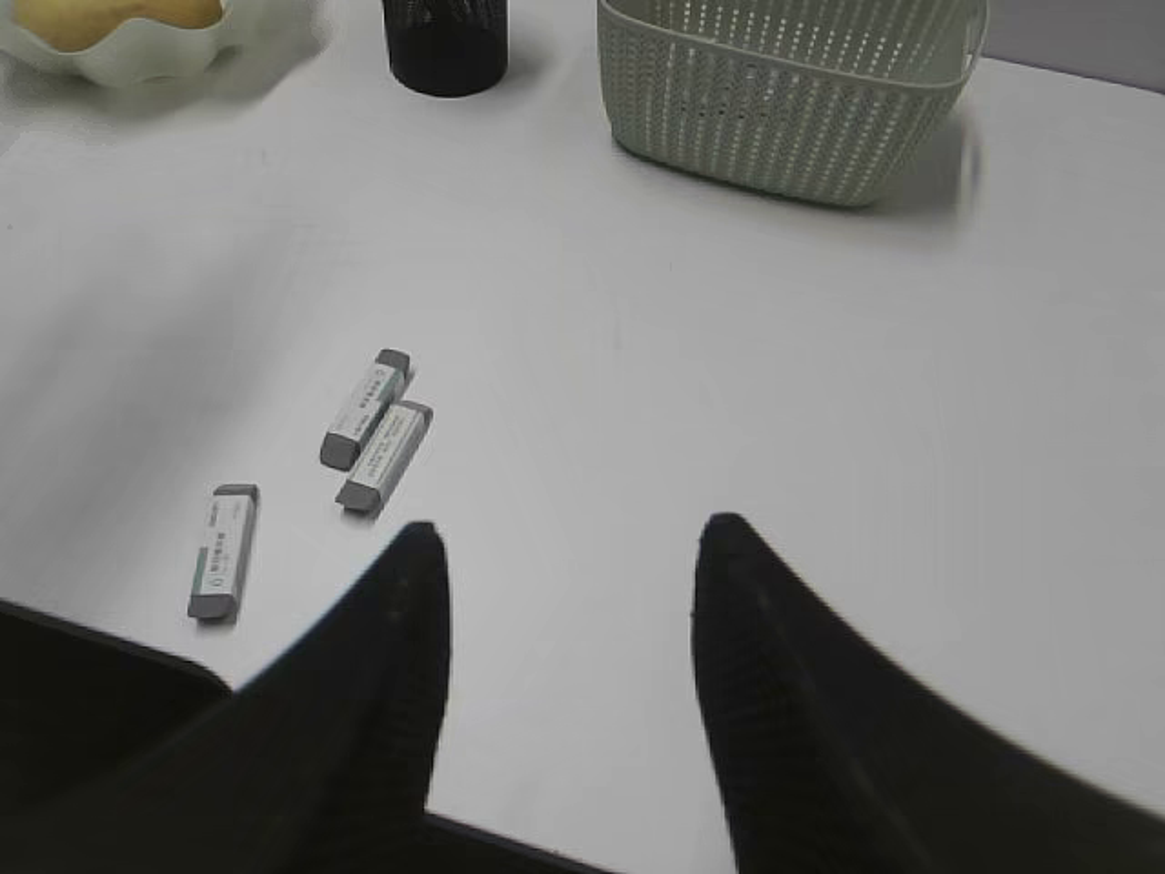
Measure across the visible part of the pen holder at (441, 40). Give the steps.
Real size ≈ 7.1 cm
Edge pixels: (388, 49), (506, 49)
Size in the image = 506 - 388 = 118 px
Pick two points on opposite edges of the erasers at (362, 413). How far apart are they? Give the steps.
Real size ≈ 6.2 cm
Edge pixels: (329, 466), (402, 353)
Size in the image = sqrt((402 - 329)^2 + (466 - 353)^2) = 135 px
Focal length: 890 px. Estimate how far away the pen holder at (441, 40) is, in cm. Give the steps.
Depth = focal length * real size / size in the image = 890 * 7.1 / 118 = 53.6 cm
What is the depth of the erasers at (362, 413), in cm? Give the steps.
Depth = focal length * real size / size in the image = 890 * 6.2 / 135 = 40.9 cm
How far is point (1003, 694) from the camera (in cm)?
33.0
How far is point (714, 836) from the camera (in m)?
0.296
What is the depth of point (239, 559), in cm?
33.9
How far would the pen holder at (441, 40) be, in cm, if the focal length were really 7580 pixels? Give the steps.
Depth = focal length * real size / size in the image = 7580 * 7.1 / 118 = 456.1 cm
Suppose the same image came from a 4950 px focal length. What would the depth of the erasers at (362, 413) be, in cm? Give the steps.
Depth = focal length * real size / size in the image = 4950 * 6.2 / 135 = 227.3 cm
